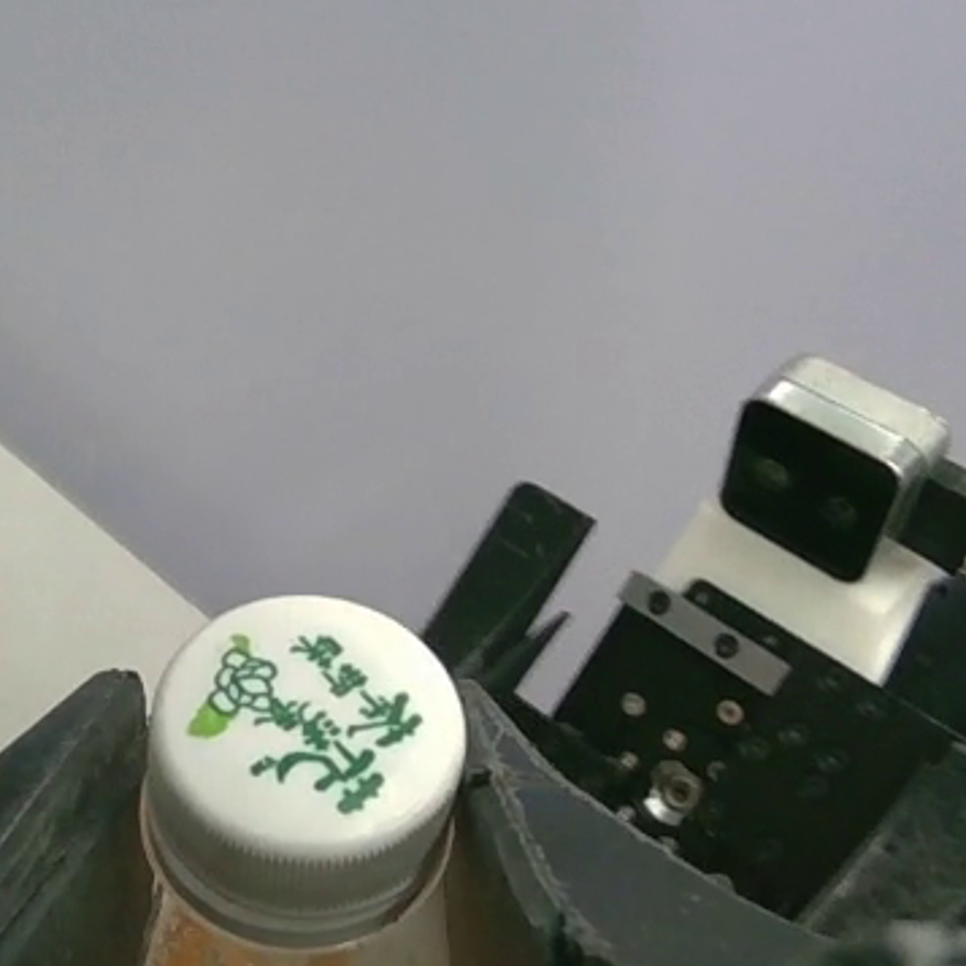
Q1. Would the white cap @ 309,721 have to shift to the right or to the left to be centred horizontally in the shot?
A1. Right.

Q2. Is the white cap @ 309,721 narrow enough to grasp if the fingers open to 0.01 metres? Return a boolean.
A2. False

